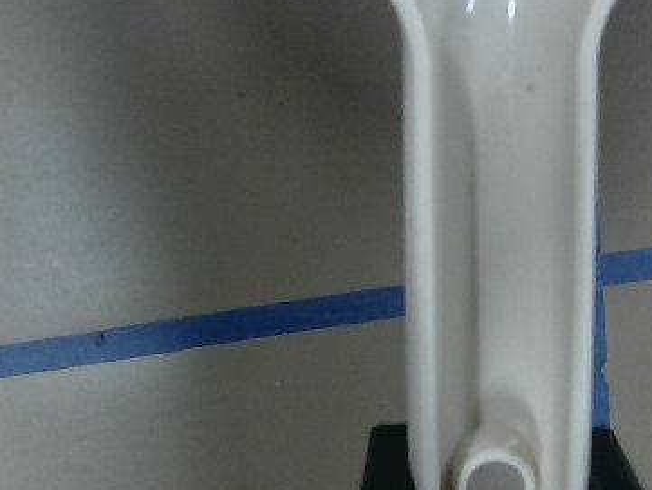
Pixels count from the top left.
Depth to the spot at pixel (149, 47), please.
Maybe 221 millimetres.

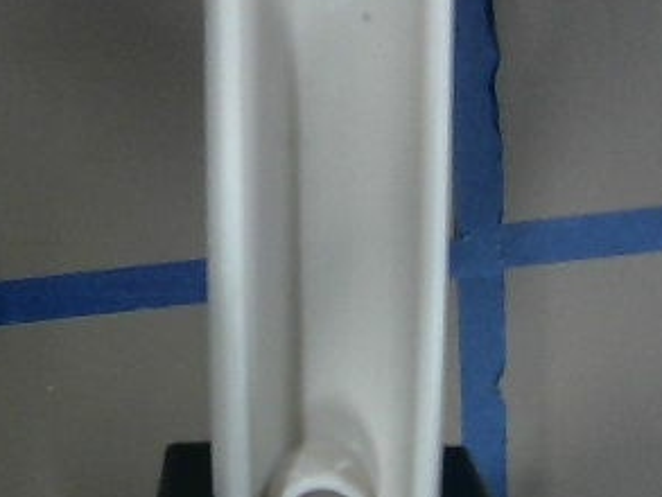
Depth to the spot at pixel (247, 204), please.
Maybe 138 millimetres.

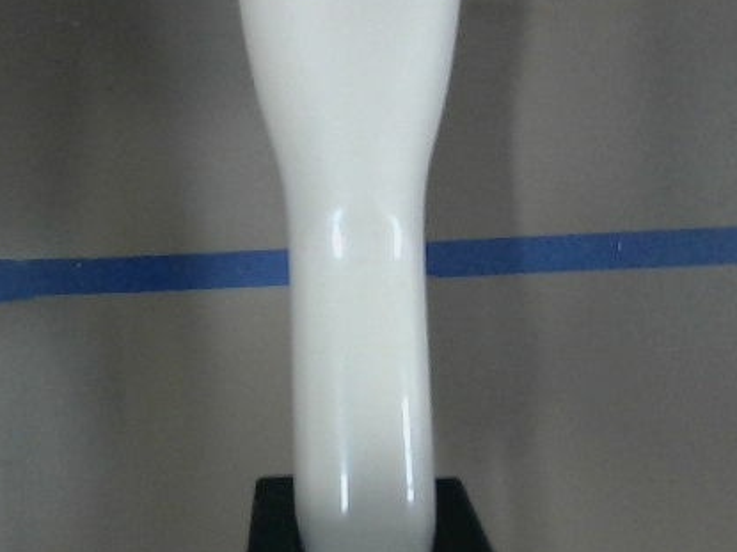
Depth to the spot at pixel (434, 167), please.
Maybe 216 millimetres.

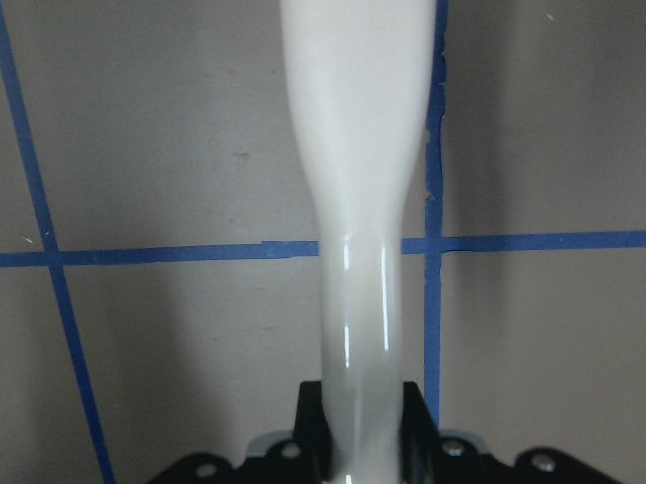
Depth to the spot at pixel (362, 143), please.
Maybe 119 millimetres.

